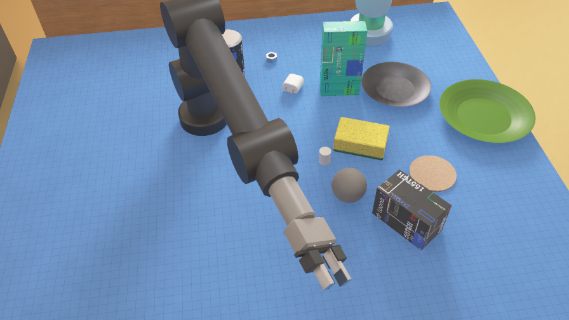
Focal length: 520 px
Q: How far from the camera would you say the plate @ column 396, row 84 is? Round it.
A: 1.23 m
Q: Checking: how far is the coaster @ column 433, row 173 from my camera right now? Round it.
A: 1.05 m
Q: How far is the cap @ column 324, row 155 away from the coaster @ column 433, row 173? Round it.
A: 0.22 m
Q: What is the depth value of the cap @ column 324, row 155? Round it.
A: 1.05 m
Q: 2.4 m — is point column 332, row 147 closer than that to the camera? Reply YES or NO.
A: YES
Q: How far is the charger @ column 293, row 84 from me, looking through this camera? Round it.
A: 1.20 m
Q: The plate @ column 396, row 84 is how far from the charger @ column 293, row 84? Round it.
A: 0.25 m
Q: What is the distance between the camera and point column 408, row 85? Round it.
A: 1.23 m
